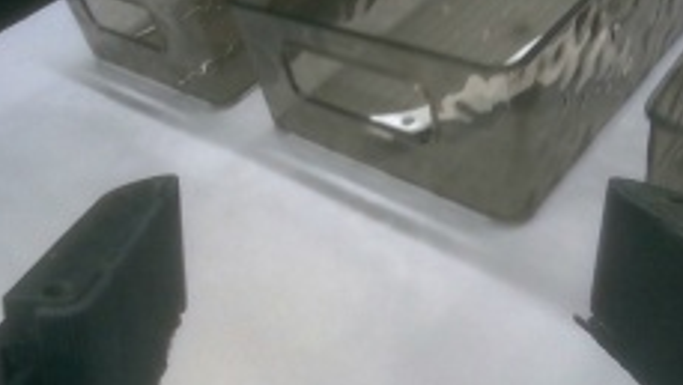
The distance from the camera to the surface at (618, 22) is 258 mm.
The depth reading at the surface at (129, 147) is 361 mm.
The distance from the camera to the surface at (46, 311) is 63 mm.
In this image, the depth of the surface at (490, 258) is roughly 252 mm.
